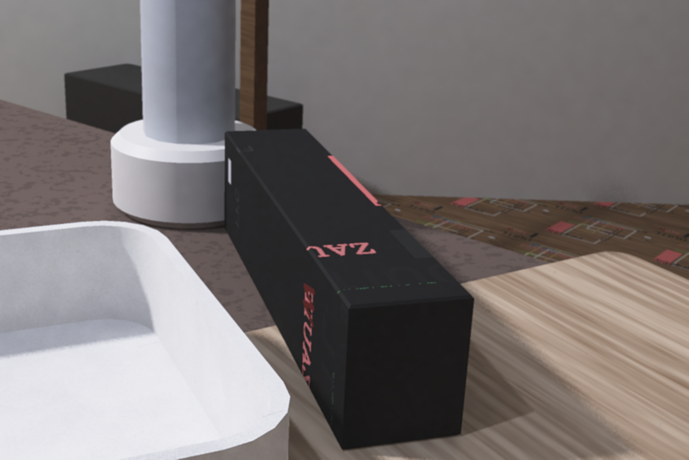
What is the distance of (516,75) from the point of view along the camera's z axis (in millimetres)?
2875

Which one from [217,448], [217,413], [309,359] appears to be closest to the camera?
[217,448]

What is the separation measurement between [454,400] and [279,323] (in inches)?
3.23

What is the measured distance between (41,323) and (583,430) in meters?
0.178

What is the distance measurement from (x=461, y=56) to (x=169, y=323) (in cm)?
261.7

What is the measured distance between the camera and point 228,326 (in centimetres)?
26.4

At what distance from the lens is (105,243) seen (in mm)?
332

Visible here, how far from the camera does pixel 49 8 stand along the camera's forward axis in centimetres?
276.3

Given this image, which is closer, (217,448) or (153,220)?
(217,448)

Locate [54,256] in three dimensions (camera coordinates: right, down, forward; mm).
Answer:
(-95, 9, 328)

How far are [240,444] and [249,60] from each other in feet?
5.531

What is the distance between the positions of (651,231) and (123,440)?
2675mm

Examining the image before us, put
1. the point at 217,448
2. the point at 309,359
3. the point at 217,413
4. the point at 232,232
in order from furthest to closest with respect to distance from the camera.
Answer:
the point at 232,232
the point at 309,359
the point at 217,413
the point at 217,448

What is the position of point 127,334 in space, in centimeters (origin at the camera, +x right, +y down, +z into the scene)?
(-7.2, 3.5, 33.2)

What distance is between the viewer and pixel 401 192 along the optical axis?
2986 millimetres

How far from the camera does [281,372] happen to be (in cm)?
31.8

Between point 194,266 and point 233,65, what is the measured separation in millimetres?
98

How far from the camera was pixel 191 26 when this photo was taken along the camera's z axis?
0.417 m

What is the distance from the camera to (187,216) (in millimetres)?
431

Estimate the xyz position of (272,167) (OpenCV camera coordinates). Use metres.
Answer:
(-0.027, -0.023, 0.375)

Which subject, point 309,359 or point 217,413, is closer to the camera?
point 217,413

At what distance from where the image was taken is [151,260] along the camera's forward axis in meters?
0.326

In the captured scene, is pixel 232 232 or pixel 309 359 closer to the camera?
pixel 309 359
